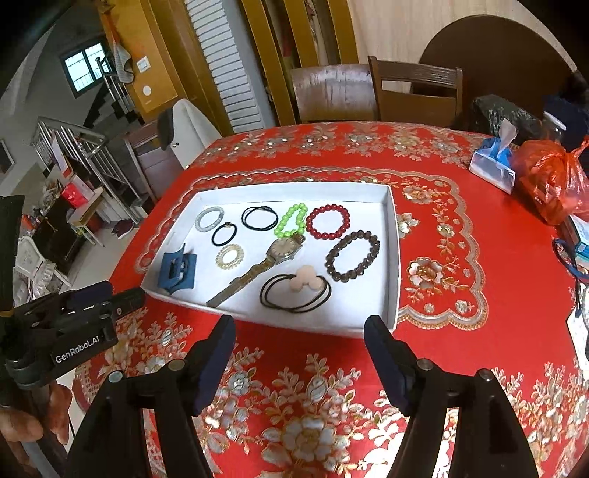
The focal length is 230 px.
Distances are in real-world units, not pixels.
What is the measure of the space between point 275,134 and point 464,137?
52.0 cm

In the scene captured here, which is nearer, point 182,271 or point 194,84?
point 182,271

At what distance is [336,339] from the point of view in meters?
0.222

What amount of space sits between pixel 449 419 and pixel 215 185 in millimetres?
550

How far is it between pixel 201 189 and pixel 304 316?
1.227 feet

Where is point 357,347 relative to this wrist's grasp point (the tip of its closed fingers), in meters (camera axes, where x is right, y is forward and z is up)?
(0.059, 0.082, -0.051)

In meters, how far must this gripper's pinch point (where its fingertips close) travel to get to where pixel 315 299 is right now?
0.117

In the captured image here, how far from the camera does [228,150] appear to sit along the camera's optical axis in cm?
55.5

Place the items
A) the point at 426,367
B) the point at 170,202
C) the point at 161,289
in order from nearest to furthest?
the point at 426,367, the point at 161,289, the point at 170,202

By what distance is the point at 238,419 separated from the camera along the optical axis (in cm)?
18.7

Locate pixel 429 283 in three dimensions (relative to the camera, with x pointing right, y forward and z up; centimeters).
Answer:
(15.5, 23.2, -2.7)

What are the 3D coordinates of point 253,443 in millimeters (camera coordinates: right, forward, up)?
(-44, 170, -183)

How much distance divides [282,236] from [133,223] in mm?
2377

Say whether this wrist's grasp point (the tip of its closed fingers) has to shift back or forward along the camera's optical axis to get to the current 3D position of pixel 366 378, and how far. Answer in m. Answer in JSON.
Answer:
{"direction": "forward", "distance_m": 0.062}

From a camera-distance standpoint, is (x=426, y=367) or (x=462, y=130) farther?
(x=462, y=130)

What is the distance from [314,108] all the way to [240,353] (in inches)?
39.48

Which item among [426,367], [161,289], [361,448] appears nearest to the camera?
[426,367]

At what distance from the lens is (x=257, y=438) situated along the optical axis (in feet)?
0.568

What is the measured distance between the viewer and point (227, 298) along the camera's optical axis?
0.897 feet

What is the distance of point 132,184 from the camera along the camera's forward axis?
1.769 meters

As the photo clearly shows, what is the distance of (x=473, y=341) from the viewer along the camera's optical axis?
0.588ft

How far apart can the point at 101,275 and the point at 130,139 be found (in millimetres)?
1607

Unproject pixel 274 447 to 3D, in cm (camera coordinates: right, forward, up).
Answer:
(-2.2, 16.5, -18.2)

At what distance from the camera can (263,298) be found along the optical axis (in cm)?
26.5

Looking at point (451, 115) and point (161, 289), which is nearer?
point (161, 289)

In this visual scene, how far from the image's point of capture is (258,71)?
0.876m

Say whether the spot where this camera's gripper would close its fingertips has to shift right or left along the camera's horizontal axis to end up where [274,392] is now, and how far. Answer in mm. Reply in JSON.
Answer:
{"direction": "left", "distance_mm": 24}
